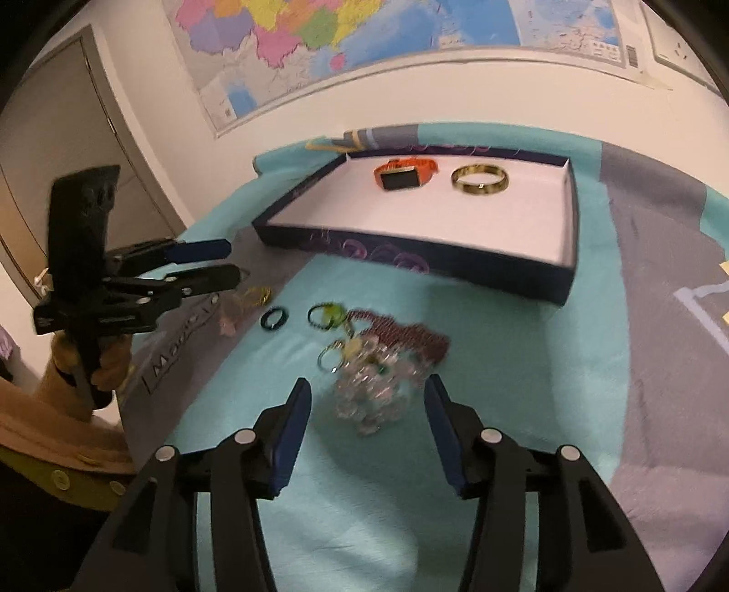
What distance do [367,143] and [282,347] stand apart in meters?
0.364

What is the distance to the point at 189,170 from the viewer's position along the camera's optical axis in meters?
0.843

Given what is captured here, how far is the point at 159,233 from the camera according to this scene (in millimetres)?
1096

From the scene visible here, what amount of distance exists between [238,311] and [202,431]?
0.114 meters

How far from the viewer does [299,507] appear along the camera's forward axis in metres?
0.116

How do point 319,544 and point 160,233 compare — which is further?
point 160,233

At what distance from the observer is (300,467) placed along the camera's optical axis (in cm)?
13.2

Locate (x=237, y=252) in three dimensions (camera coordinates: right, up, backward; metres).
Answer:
(-0.160, 0.078, -0.316)

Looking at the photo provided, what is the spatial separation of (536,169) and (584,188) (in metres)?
0.058

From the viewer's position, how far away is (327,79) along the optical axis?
1.113 feet

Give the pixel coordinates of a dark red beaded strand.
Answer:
[401, 336]

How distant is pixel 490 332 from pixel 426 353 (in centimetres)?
4.0

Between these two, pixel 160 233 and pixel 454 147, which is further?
pixel 160 233

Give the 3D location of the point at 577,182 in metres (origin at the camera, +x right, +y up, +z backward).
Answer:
(0.227, 0.141, -0.210)

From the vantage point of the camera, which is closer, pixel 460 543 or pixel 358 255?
pixel 460 543

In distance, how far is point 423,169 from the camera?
10.41 inches

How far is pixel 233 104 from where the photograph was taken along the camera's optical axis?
47.2 cm

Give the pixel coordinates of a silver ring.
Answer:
(330, 357)

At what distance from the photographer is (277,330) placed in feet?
0.672

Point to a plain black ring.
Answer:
(274, 318)
